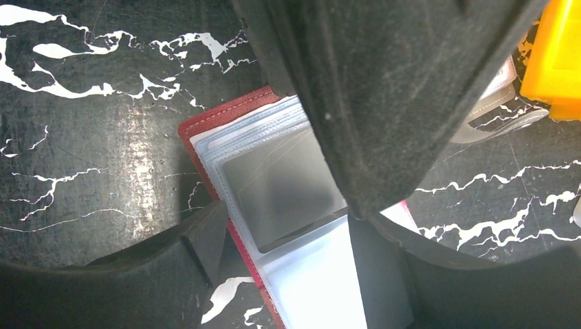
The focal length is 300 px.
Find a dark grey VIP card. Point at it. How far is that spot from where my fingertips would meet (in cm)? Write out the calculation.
Where the fingertips would meet: pixel (275, 202), depth ≈ 14.9 cm
Dark grey VIP card: pixel (279, 178), depth ≈ 15.4 cm
Forward = object depth - fingertip depth = 15.4 - 14.9 = 0.5 cm
Right of the fingertips ≈ 0.2 cm
Down from the fingertips ≈ -1.2 cm
Straight-line distance = √(forward² + right² + down²) = √(0.5² + 0.2² + (-1.2)²) = 1.3 cm
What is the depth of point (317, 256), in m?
0.163
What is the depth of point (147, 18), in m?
0.145
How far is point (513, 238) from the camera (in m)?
0.219
